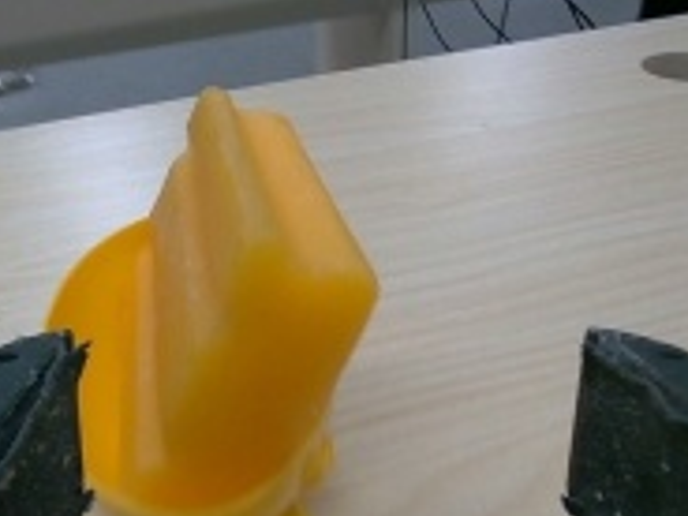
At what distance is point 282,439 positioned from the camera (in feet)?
0.53

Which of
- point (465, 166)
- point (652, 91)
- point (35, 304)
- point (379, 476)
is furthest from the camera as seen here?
point (652, 91)

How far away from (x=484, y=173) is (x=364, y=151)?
63 mm

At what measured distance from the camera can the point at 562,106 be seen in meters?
0.48

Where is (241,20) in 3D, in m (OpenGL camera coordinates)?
(-0.200, 0.450, -1.577)

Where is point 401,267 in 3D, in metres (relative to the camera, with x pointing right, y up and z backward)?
(0.022, -0.004, -0.333)

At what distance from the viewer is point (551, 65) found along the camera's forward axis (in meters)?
0.53

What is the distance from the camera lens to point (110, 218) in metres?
0.37

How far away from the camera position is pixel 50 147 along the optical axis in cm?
43.4

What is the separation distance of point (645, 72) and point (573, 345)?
286 mm

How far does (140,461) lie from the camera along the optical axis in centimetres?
17.0

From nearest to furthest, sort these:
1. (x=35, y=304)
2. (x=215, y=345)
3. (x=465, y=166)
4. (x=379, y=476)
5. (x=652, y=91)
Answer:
(x=215, y=345)
(x=379, y=476)
(x=35, y=304)
(x=465, y=166)
(x=652, y=91)

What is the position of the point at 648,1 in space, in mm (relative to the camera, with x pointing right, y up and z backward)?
(547, 461, -1577)

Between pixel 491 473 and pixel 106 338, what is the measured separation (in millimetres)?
119

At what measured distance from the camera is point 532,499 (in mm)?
233

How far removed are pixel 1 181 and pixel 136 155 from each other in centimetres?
7.0

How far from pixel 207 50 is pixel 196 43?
33mm

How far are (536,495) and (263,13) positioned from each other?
147.1 centimetres

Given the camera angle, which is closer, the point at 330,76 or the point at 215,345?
the point at 215,345

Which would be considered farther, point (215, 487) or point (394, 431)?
point (394, 431)

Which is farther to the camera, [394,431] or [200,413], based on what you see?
[394,431]

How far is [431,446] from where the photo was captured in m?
0.25

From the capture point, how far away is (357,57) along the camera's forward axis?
1751 millimetres
